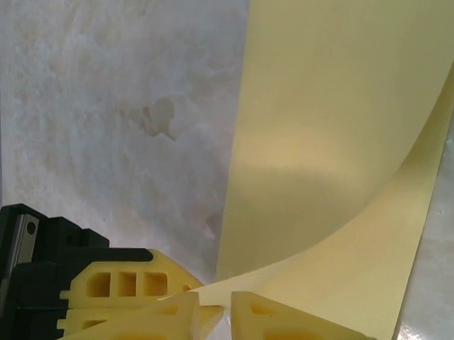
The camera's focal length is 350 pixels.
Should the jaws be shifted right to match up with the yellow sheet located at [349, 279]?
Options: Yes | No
Yes

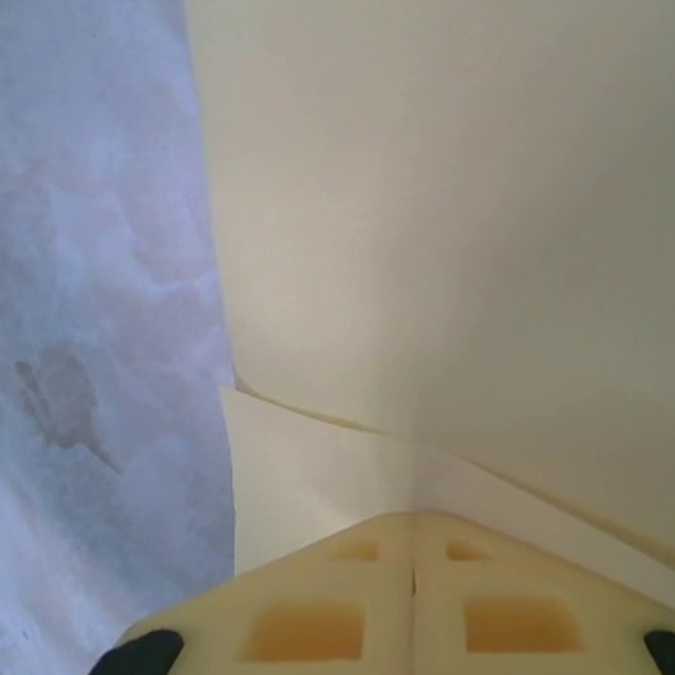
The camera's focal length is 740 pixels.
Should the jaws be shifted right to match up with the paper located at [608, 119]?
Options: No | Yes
Yes

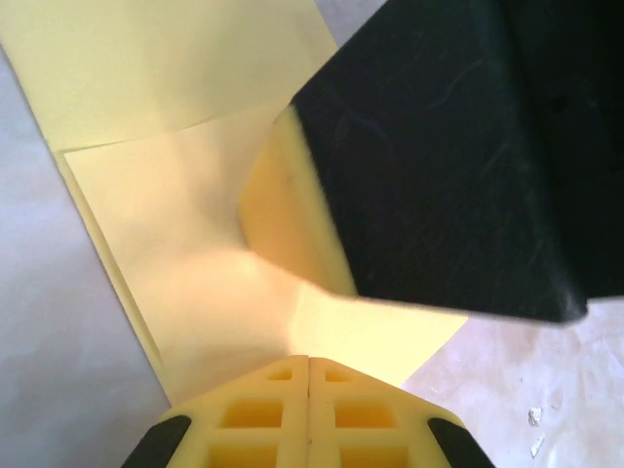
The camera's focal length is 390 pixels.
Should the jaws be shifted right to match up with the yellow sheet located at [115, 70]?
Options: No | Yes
No

